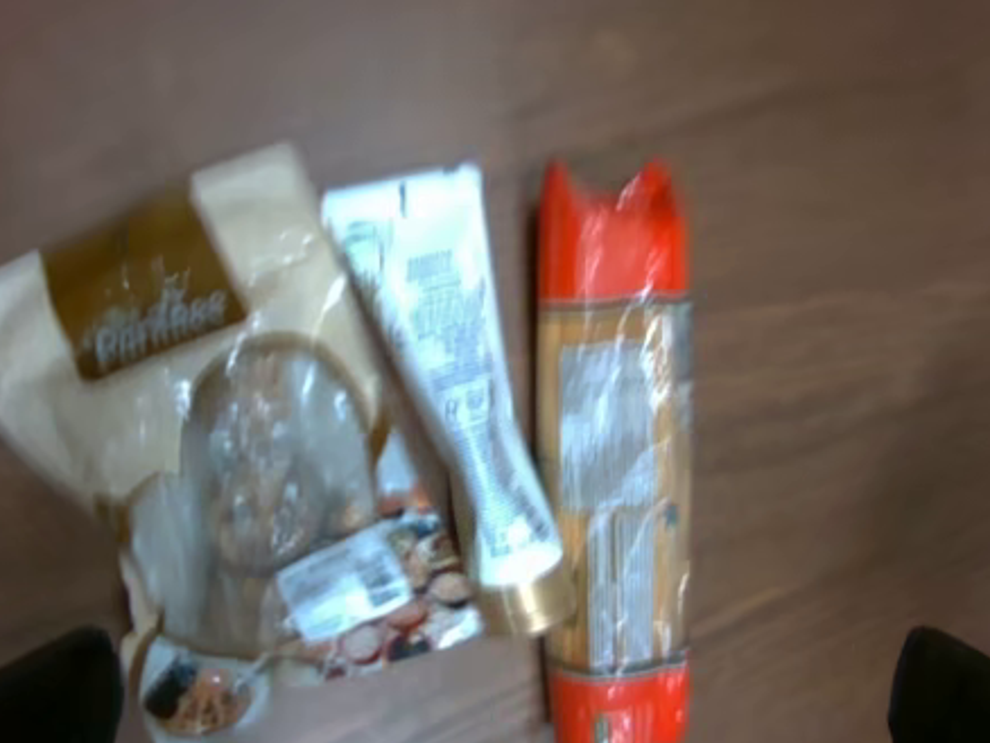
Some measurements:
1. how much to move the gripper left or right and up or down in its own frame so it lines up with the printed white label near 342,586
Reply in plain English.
Move the gripper 67 mm to the left and 143 mm down.
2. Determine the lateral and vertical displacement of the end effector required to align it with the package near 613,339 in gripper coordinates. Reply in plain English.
In the gripper frame, pointing the fingers straight at the package near 613,339 calls for a shift of 56 mm to the right and 49 mm down.
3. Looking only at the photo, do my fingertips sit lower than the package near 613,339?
Yes.
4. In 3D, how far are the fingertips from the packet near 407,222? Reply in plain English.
262 mm from the fingertips.
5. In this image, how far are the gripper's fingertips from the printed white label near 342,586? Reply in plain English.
Looks like 247 mm.
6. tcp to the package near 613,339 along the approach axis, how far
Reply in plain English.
250 mm forward.
